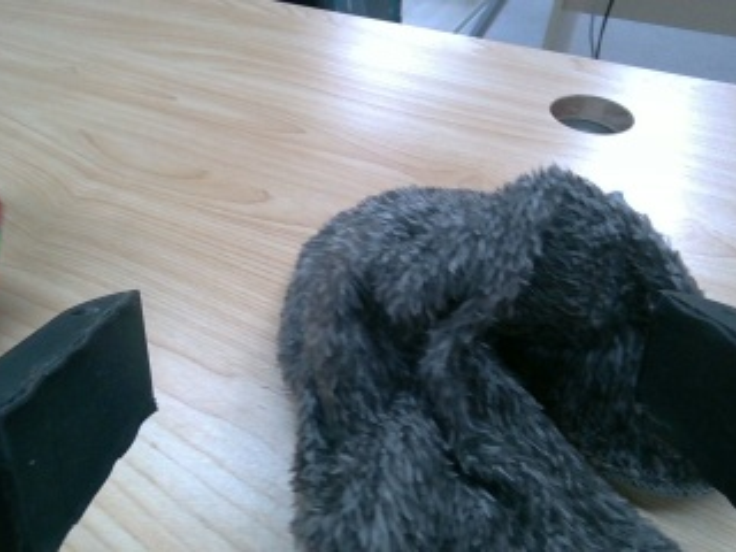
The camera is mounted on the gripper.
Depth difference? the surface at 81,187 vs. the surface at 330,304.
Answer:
That's about 0.136 meters.
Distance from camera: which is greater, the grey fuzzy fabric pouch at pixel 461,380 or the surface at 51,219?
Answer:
It would be the surface at 51,219.
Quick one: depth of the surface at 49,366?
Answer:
It's 0.061 meters away.
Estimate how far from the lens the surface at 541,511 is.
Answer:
The depth is 0.115 meters.
